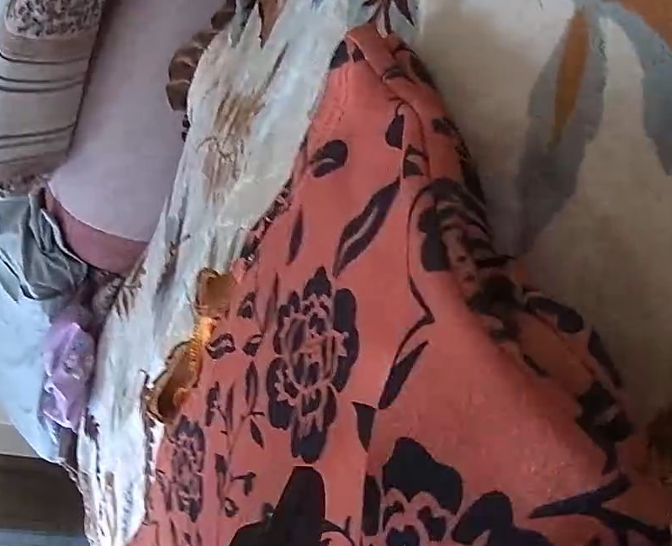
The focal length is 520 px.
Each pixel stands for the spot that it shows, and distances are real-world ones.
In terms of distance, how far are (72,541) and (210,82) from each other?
1218 mm

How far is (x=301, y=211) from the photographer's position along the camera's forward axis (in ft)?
0.72

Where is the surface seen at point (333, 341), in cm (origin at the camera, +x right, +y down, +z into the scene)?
(-0.1, 2.3, 17.6)

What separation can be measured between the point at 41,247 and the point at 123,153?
24.0 cm

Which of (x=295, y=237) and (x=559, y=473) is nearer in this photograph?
(x=559, y=473)

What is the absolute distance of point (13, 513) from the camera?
3.532 ft

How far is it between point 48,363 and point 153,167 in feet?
1.27

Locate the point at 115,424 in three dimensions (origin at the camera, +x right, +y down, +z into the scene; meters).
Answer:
(-0.330, 0.209, 0.686)

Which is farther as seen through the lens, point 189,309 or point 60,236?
point 60,236

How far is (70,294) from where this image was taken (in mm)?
769

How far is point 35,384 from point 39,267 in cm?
25.6

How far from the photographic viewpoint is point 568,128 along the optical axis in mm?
131

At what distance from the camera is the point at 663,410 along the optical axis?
0.09 m

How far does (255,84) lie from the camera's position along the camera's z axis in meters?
0.42

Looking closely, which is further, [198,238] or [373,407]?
[198,238]

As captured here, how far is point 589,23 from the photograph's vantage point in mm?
128

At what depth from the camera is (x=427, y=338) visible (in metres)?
0.11

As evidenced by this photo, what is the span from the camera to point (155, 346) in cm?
52.7

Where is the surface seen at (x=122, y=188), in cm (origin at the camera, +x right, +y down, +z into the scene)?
(-29.8, -12.2, 67.0)

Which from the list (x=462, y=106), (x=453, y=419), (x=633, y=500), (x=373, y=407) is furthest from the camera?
(x=462, y=106)

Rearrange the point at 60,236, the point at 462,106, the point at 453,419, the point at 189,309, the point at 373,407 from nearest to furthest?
the point at 453,419, the point at 373,407, the point at 462,106, the point at 189,309, the point at 60,236

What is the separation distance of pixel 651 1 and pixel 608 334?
0.09 meters

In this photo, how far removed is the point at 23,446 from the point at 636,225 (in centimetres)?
157.5
